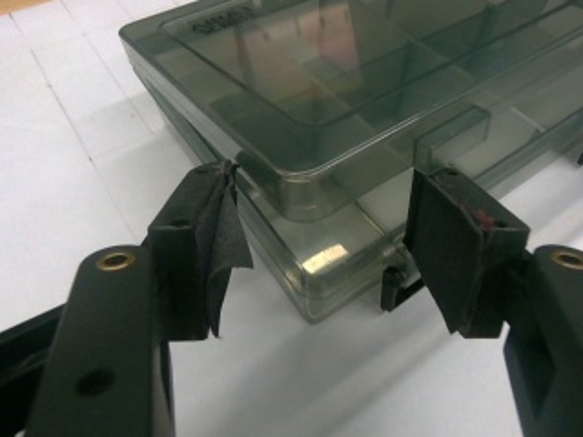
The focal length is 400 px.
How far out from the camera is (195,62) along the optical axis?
0.502 ft

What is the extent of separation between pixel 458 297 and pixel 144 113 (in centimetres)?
17.6

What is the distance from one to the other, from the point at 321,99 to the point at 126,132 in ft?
0.347

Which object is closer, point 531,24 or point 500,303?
point 500,303

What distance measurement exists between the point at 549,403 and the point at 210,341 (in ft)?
0.338

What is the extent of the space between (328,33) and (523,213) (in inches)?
4.44

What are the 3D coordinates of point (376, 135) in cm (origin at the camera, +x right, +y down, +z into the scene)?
(2.8, -2.7, 12.9)

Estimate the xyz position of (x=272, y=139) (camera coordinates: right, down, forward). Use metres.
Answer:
(-0.006, -0.024, 0.119)

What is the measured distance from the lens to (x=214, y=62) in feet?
0.503

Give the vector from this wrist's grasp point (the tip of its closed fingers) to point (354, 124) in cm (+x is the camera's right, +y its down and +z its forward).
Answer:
(1.3, -2.7, 2.5)

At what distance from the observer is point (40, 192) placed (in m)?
0.175

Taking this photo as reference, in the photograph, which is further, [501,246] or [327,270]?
[327,270]

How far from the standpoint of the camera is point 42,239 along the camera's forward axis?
0.162 meters

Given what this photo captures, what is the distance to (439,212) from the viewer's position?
0.296 feet

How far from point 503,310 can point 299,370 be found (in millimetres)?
72

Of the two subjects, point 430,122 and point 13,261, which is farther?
point 13,261

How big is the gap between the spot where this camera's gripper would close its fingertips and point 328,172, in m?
0.015

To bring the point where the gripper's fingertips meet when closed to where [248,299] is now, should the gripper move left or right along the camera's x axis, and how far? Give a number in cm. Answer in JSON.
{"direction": "left", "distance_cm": 2.3}

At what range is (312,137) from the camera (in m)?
0.128

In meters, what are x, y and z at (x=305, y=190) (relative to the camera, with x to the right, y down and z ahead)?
(0.004, -0.008, 0.117)

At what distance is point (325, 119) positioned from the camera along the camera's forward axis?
0.134 m

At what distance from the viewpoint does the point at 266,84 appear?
146 mm

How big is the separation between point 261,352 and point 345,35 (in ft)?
0.432

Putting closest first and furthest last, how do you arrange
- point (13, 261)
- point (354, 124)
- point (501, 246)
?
1. point (501, 246)
2. point (354, 124)
3. point (13, 261)

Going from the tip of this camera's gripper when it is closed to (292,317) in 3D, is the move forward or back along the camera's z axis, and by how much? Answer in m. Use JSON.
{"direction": "forward", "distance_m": 0.033}

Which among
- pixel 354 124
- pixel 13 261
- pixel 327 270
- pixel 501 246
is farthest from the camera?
pixel 13 261

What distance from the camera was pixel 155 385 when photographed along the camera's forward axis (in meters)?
0.053
